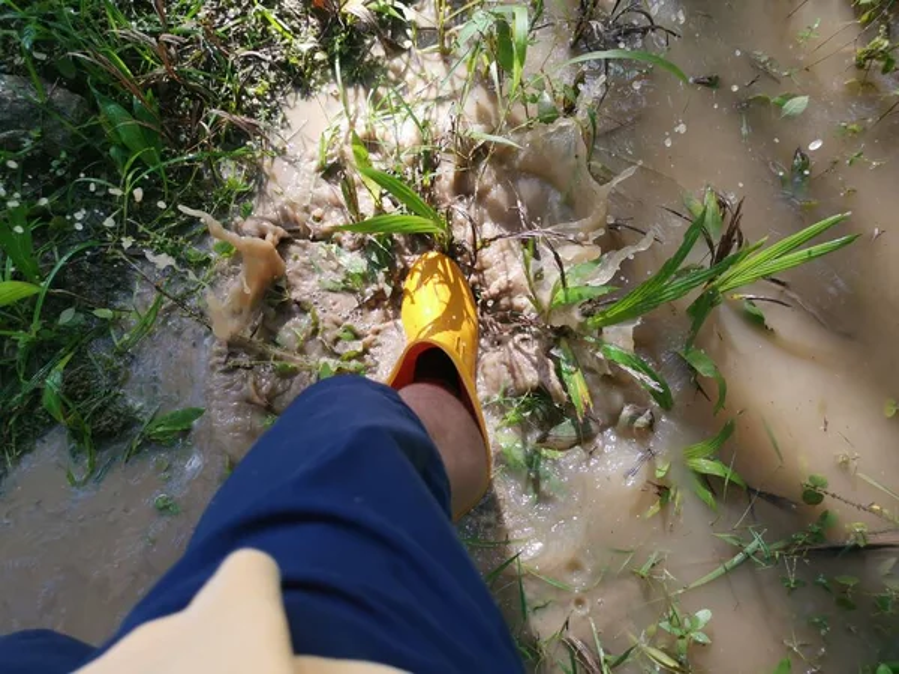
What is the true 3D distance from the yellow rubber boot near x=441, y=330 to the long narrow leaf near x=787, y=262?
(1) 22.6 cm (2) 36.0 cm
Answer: 2
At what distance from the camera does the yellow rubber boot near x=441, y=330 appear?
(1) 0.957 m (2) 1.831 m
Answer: 1
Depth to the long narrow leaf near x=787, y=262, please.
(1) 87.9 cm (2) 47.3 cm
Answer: 1
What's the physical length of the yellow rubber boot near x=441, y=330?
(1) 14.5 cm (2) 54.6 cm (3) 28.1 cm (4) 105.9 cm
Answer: 3
